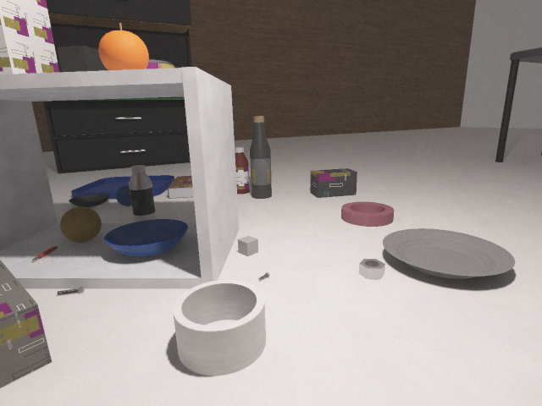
Say the depth of the bowl near column 90, row 198. Write numbers in words. ninety-four centimetres
In the actual world, the bowl near column 90, row 198 is how far from the bottle near column 141, row 194? Write numbers in words. thirty-one centimetres
So how far is the block near column 248, row 245 from the surface at column 207, row 314? Write numbers in words. nineteen centimetres
Could you work out the distance between the surface at column 13, row 337 and the surface at column 123, row 63? Write numbers in words. thirty-three centimetres
30 centimetres: is the bottle near column 141, row 194 farther than that from the camera? yes
Work out how far the block near column 248, row 245 is from the camera's viewpoint. Write numbers in words. fifty-four centimetres
Which would the camera see as farther away: the surface at column 494, row 381 or the surface at column 69, row 357? the surface at column 69, row 357
